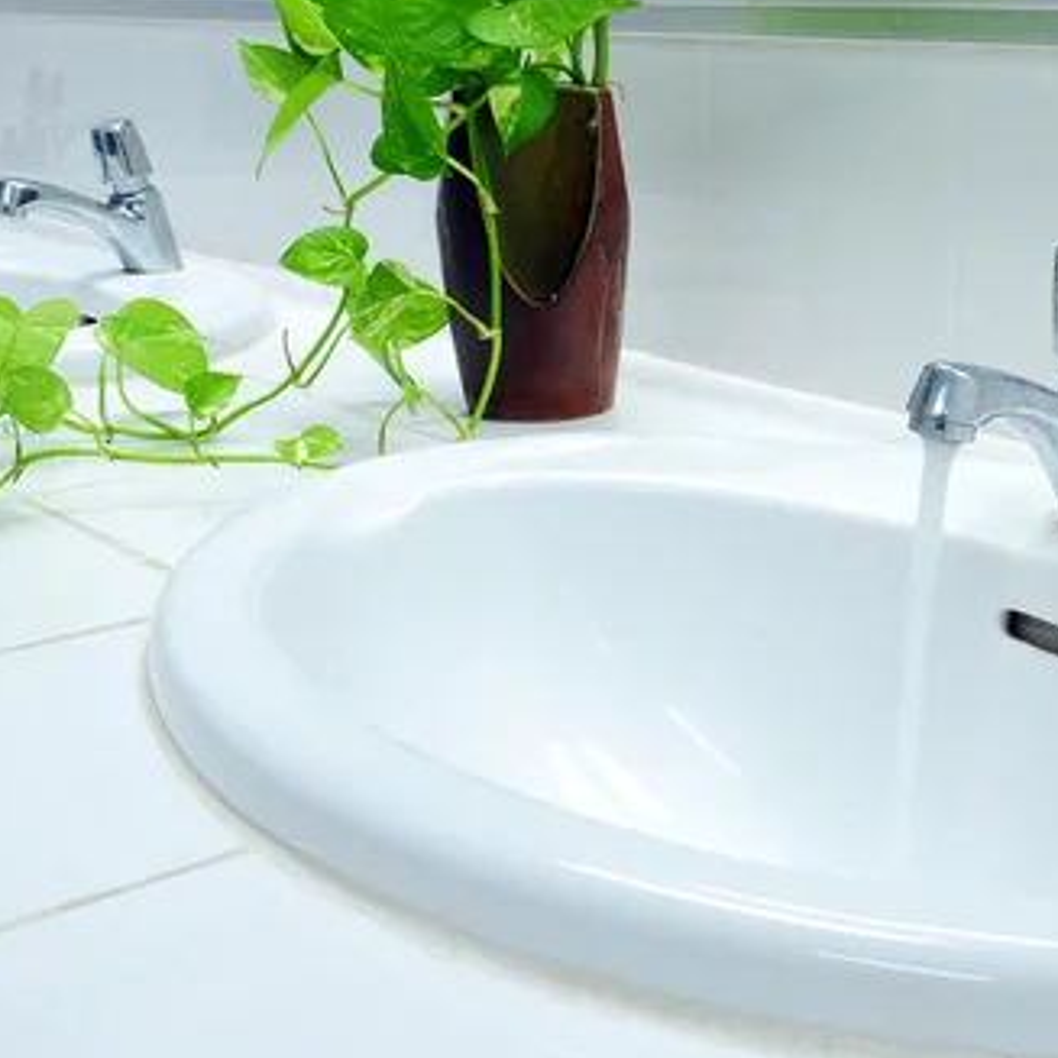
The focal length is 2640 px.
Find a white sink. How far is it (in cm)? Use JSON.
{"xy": [1033, 813], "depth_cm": 105.2}
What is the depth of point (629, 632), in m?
1.143
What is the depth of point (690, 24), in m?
1.371
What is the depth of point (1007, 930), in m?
0.764
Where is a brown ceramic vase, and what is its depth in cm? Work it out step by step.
Location: (545, 263)
Endpoints: (535, 418), (564, 92)
Size in pixels = sqrt((564 - 535)^2 + (418 - 92)^2) = 327 px
Actual size: about 15.8 cm
Distance from the camera = focal length * actual size / size in pixels = 2640 * 15.8 / 327 = 127.6 cm
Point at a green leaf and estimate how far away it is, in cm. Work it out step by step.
Location: (409, 17)
Endpoints: (325, 17), (490, 1)
Size in pixels = sqrt((490 - 325)^2 + (17 - 1)^2) = 166 px
Actual size: about 7.2 cm
Distance from the camera = focal length * actual size / size in pixels = 2640 * 7.2 / 166 = 114.5 cm
